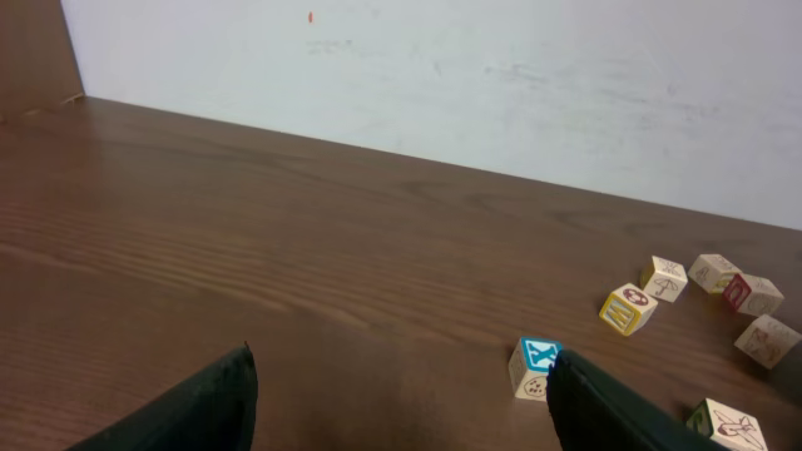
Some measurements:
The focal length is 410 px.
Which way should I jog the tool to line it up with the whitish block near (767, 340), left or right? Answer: right
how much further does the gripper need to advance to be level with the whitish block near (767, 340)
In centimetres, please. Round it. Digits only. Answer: 20
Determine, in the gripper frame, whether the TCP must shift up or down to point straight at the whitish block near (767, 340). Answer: down
